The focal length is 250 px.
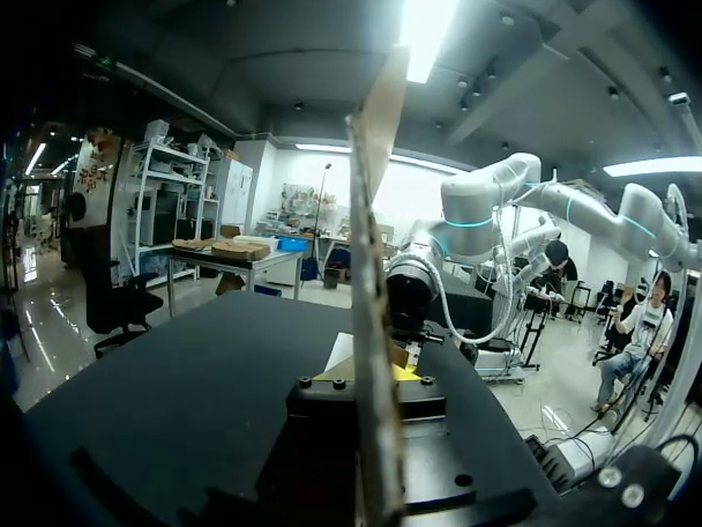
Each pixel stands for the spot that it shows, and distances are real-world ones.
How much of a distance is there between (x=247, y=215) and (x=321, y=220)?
1.45 m

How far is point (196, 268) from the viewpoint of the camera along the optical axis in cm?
294.3

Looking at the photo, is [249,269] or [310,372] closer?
[310,372]

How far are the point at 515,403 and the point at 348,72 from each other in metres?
4.24

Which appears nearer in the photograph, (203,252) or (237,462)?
(237,462)

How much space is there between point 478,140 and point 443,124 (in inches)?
32.45

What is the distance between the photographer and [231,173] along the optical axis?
3.19 m

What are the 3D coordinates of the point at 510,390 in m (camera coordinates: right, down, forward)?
(1.216, 0.968, 1.382)

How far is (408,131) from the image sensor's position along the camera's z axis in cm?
402.3

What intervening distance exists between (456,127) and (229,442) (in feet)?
14.37

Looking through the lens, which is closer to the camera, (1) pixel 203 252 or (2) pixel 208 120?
(1) pixel 203 252

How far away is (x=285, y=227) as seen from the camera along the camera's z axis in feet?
14.45

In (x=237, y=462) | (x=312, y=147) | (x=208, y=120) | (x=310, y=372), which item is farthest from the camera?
(x=312, y=147)

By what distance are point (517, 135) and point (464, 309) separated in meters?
4.12

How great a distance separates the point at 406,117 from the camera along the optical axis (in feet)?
12.86

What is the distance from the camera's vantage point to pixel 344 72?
2.72m

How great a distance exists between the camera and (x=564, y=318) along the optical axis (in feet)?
11.27

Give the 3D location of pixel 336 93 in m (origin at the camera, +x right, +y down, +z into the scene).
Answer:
(-0.287, -2.878, 3.373)

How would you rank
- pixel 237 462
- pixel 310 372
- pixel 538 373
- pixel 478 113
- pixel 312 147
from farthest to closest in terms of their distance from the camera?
pixel 312 147 → pixel 478 113 → pixel 538 373 → pixel 310 372 → pixel 237 462

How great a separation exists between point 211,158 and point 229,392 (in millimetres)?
3756

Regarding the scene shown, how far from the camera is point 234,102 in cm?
298.8

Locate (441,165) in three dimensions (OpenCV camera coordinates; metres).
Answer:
(1.836, -2.031, 4.485)

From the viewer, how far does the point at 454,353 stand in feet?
1.69
